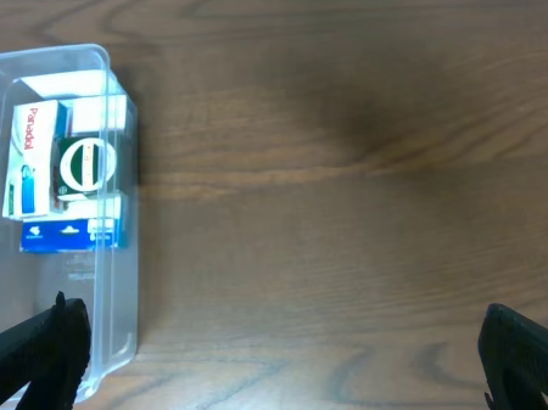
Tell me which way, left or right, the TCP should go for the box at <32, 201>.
Left.
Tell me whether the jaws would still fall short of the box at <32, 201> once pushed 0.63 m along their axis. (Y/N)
N.
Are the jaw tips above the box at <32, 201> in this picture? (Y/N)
N.
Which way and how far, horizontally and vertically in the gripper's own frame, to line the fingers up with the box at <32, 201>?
0.247 m to the left / 0.098 m down.
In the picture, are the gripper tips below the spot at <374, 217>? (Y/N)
Y.
